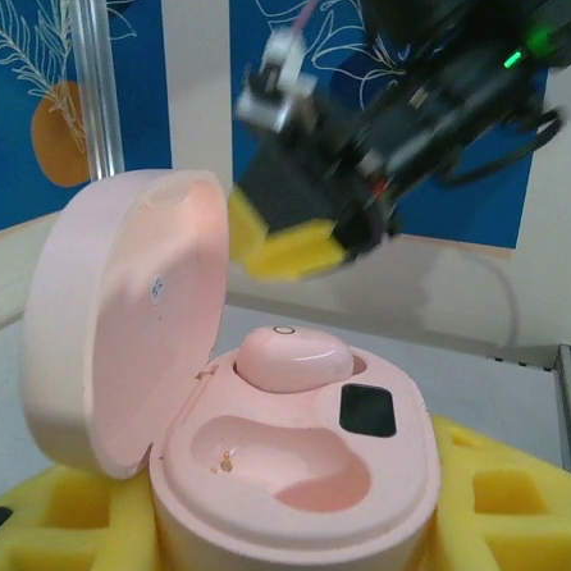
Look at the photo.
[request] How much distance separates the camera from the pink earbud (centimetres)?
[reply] 9.2 centimeters
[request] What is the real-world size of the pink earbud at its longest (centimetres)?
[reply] 2.2 centimeters
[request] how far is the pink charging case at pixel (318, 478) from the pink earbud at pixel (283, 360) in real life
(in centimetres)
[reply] 2.3 centimeters
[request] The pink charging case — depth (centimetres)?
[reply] 7.5 centimeters
